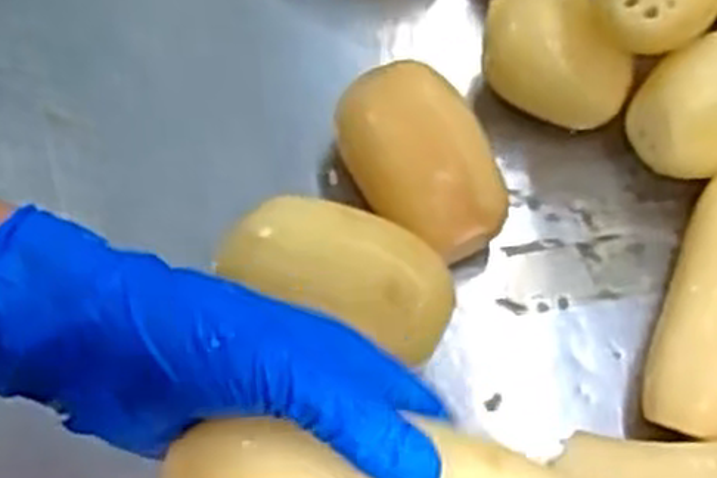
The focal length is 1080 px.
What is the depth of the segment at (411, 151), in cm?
60.0
